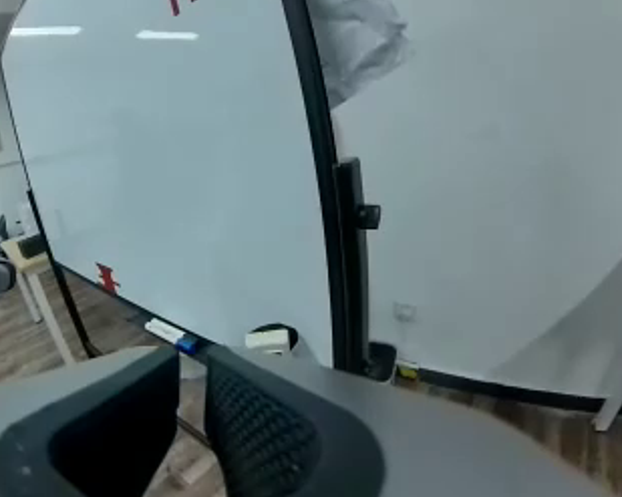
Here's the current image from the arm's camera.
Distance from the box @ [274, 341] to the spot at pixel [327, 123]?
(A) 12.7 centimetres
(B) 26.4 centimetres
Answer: B
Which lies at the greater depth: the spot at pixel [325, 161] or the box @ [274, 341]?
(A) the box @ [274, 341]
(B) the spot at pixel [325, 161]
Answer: A
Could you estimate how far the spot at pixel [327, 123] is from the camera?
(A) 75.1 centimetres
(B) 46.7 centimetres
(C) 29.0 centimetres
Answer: C
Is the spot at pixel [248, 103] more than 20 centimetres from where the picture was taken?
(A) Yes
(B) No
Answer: A
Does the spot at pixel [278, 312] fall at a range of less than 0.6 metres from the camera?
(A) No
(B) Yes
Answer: B
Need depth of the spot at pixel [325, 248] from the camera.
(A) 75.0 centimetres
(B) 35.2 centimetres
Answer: B
